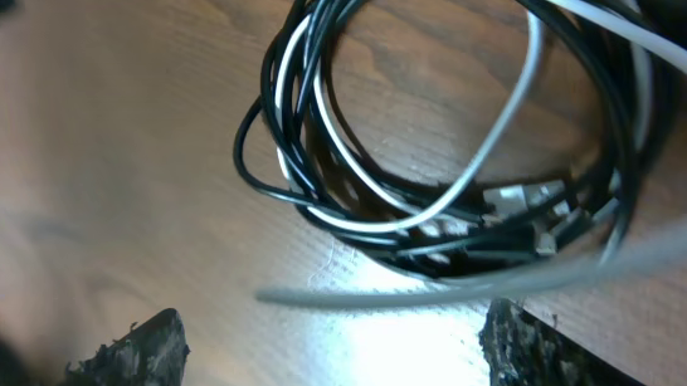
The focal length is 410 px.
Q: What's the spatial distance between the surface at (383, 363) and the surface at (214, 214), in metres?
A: Roughly 0.118 metres in a straight line.
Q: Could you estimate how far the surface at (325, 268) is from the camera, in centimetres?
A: About 19.3 centimetres from the camera.
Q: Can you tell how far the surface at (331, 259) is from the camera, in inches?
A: 7.5 inches or so.
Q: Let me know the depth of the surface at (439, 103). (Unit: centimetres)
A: Estimated at 15.6 centimetres.
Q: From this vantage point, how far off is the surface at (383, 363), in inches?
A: Estimated at 7.3 inches.
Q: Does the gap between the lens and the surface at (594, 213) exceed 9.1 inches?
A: No
